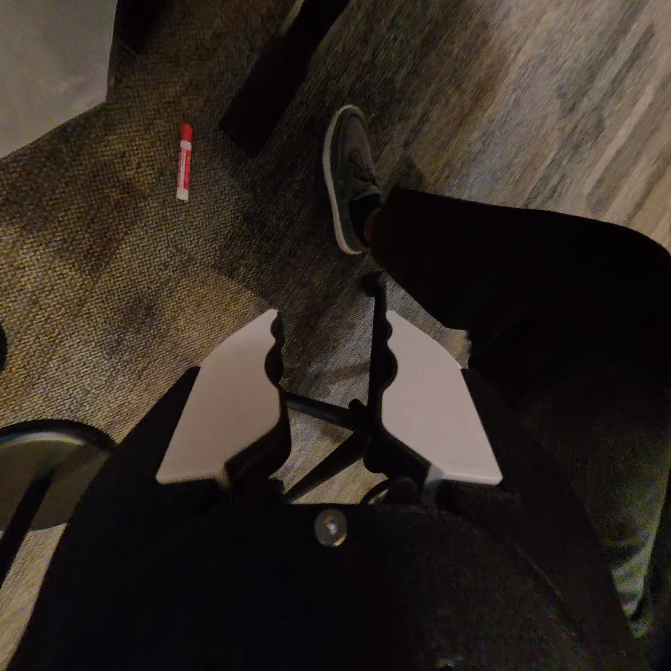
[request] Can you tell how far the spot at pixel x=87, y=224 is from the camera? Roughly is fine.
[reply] 47 centimeters
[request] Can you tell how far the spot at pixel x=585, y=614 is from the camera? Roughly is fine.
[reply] 4 centimeters
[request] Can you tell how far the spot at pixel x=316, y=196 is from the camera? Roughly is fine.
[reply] 64 centimeters
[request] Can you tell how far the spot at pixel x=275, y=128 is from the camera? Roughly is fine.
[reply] 56 centimeters
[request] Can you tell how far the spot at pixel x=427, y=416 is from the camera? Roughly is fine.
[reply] 8 centimeters
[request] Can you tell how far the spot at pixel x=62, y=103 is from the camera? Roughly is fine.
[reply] 28 centimeters
